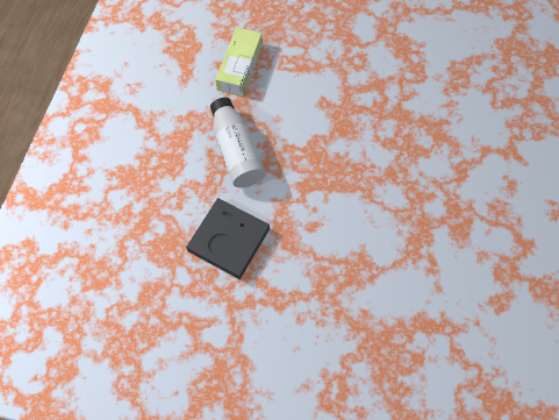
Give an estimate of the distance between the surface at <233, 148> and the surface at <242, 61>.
14.7 centimetres
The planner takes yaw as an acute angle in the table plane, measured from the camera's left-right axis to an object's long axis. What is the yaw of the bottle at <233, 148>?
70 degrees
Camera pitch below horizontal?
68 degrees
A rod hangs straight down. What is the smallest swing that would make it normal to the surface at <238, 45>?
0 degrees
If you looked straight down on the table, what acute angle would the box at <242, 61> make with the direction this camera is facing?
16 degrees
